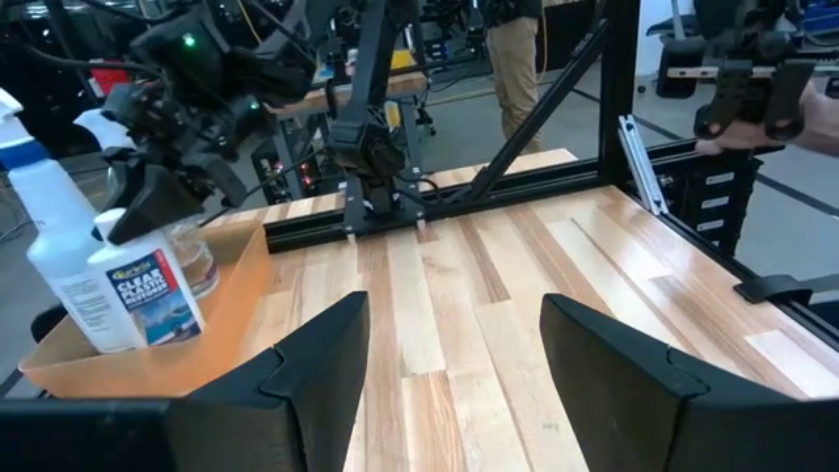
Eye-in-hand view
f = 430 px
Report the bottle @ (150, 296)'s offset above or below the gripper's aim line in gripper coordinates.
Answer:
0.141 m down
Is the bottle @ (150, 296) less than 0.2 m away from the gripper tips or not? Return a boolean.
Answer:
False
